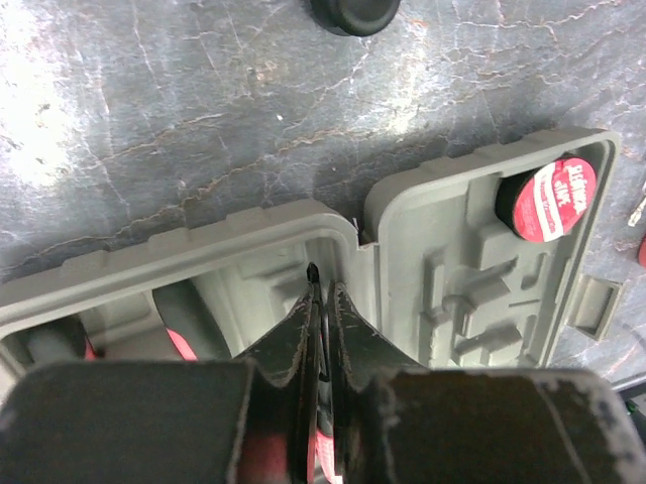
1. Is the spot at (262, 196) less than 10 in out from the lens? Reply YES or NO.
YES
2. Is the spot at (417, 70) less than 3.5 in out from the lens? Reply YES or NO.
NO
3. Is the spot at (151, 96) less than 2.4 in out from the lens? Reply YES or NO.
NO
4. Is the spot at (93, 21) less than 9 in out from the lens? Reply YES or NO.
YES
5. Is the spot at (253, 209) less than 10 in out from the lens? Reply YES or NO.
YES
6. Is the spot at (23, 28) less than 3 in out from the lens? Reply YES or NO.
NO
